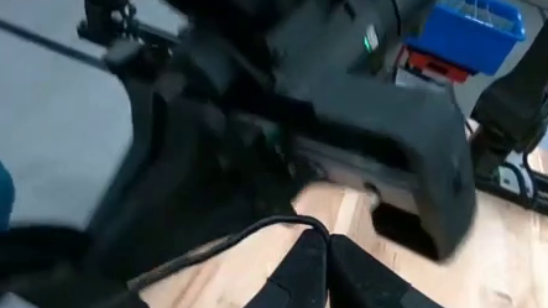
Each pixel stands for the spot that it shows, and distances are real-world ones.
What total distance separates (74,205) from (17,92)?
64.6 centimetres

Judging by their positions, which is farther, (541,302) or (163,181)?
(541,302)

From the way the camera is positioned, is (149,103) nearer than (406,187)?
No

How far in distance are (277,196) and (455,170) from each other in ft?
0.212

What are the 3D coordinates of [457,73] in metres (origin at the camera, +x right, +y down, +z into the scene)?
(0.872, -0.381, 1.896)

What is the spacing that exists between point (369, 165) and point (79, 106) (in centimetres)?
174.9

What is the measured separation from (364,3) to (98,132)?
1.570 meters

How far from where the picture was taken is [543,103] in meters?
0.468

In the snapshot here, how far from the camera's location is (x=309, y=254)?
8.7cm

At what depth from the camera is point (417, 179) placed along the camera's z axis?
8.6 centimetres

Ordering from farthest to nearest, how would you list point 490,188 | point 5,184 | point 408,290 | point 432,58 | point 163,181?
point 432,58 > point 5,184 > point 490,188 > point 163,181 > point 408,290

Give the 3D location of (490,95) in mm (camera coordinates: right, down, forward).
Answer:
(272, -73, 496)

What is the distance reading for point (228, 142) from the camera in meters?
0.123

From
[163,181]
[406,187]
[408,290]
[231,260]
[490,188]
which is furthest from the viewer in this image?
[490,188]

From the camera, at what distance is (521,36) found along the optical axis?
167.9 centimetres

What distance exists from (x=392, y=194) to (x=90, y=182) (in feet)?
4.742

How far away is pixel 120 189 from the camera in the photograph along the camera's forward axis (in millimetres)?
143

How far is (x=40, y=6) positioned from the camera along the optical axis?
6.961ft

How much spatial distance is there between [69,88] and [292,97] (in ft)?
5.983

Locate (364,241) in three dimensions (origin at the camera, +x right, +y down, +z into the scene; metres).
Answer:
(0.106, 0.103, 0.460)

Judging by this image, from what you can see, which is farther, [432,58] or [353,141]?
[432,58]

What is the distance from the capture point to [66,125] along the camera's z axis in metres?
1.555

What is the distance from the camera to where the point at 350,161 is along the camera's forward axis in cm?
10.6
